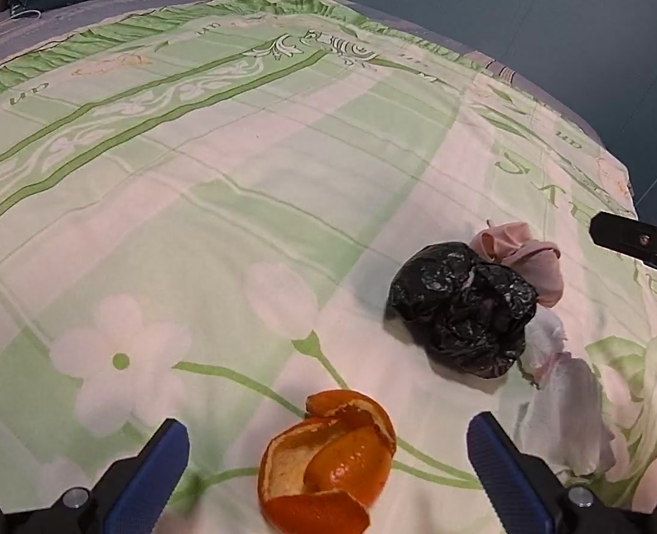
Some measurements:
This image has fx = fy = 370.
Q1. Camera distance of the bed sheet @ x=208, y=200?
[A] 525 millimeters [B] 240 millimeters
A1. B

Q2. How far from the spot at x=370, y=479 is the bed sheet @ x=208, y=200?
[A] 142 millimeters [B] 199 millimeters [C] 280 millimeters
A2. B

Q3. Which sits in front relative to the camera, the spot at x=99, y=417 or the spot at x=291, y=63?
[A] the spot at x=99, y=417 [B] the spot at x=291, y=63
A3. A

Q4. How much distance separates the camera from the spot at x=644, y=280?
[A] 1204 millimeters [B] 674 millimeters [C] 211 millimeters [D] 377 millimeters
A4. D

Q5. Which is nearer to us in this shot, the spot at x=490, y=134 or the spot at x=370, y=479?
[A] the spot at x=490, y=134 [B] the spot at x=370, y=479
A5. B

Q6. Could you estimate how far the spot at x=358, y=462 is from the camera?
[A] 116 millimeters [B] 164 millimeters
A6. A

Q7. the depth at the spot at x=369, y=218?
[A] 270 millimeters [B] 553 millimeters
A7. A

